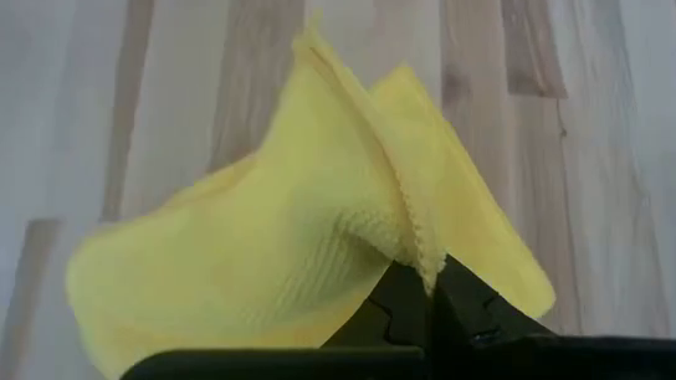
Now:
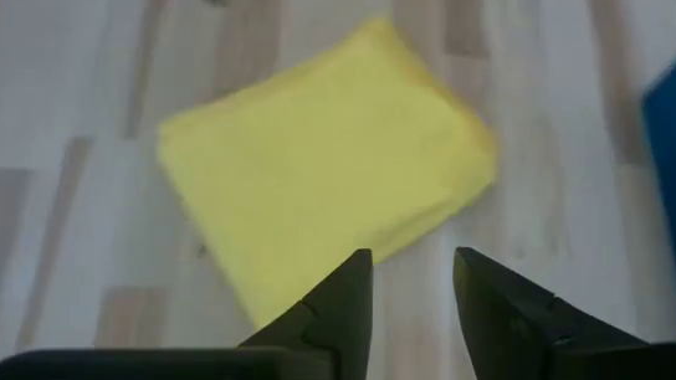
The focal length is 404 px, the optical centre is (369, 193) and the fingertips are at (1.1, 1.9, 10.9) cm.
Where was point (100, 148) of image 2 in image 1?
[69, 233]
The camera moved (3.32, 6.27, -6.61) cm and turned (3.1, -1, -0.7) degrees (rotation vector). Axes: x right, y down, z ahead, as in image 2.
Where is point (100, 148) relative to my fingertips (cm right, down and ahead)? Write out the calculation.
Same point in image 1: (69, 233)
Lens distortion: small
Corrected for the turn = (69, 233) rotated by (-3.1, 1, 0.7) degrees = (77, 251)
Parallax in y = 251 - 148 = 103 px
Pixels from centre = 251 - 193 = 58 px
Depth = (focal length * move down - pixels from centre * move ahead) / parallax = (404 * 6.27 - 58 * (-6.61)) / 103 = (2533.08 - (-383.38)) / 103 = 2916.46 / 103 = 28.3 cm
Right of the camera ≈ -19.1 cm
Down from the camera ≈ -3.2 cm
From the fingertips = (right, down, depth) - fingertips = (-19.1, -3.2, 28.3) - (1.1, 1.9, 10.9) = (-20.2, -5.1, 17.4) cm
Is that point where the fingertips would close? no
